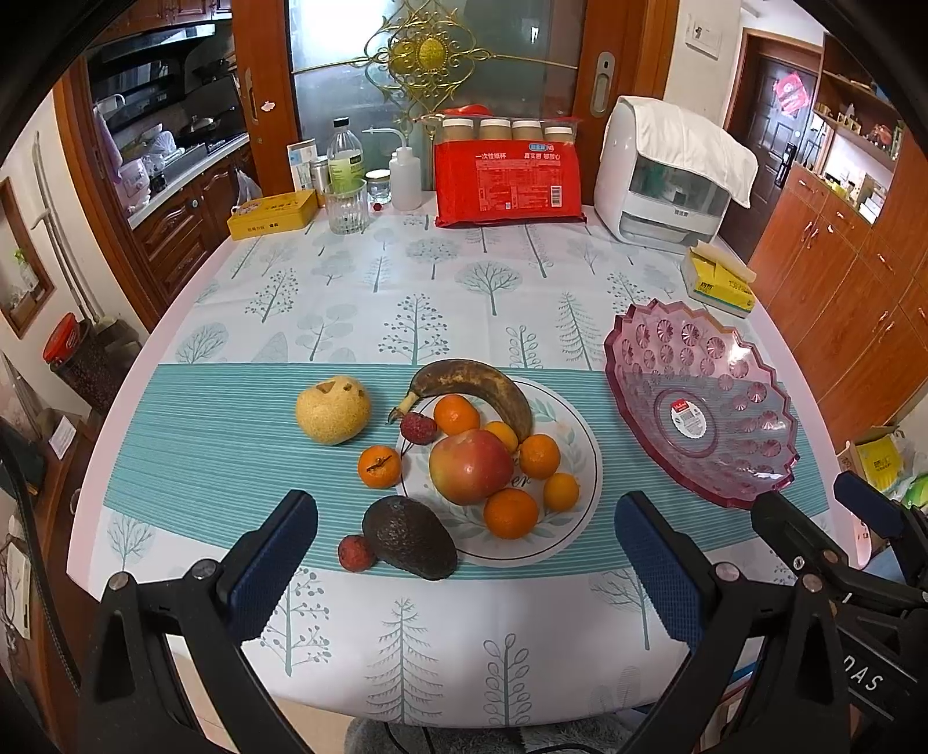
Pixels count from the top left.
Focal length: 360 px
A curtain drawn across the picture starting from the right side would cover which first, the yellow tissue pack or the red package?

the yellow tissue pack

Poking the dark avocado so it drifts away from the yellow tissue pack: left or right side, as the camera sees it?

right

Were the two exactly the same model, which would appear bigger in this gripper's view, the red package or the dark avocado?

the dark avocado

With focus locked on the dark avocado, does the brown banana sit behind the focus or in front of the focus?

behind the focus

